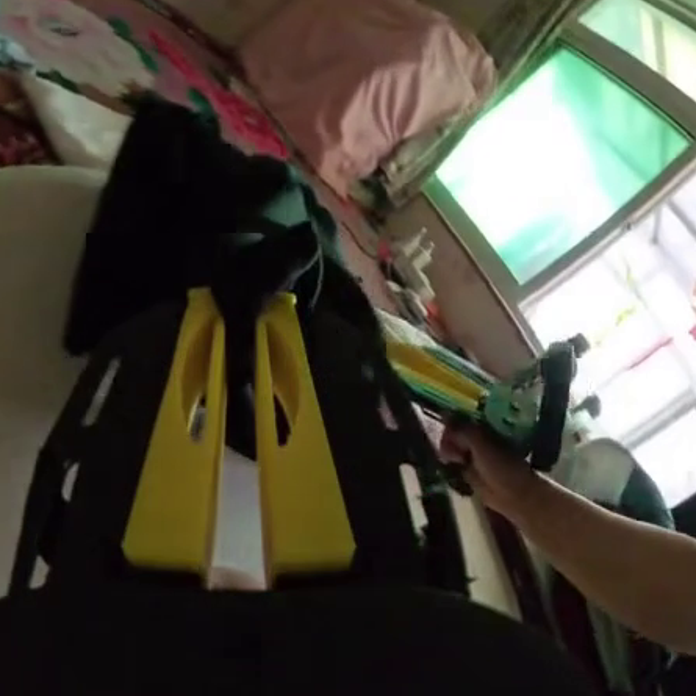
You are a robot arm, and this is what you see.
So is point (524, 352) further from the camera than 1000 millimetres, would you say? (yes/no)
yes
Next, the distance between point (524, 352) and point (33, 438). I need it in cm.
About 163.5 centimetres.
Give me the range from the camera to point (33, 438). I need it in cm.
The camera is 23.8 centimetres from point (33, 438).
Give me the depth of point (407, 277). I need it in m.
I'd say 1.555 metres.
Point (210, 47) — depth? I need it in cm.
It's roughly 171.2 centimetres from the lens.
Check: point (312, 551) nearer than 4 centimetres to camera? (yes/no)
no
